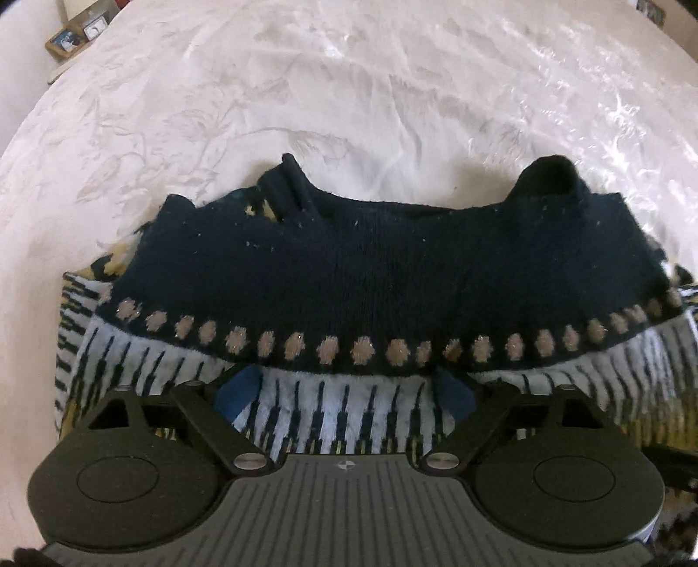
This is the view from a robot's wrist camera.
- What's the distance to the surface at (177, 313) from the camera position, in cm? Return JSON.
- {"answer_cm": 13.4}
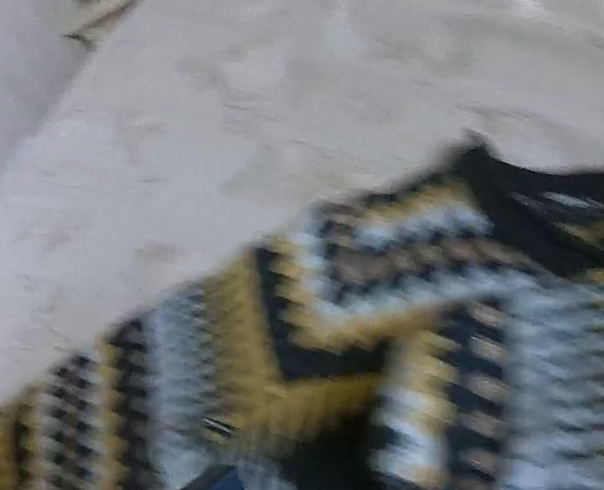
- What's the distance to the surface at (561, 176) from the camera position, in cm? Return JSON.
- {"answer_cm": 34.3}
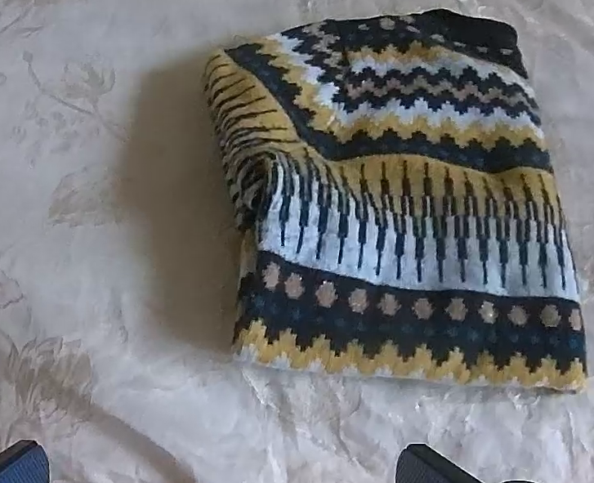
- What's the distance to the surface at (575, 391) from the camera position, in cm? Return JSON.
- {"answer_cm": 29.0}
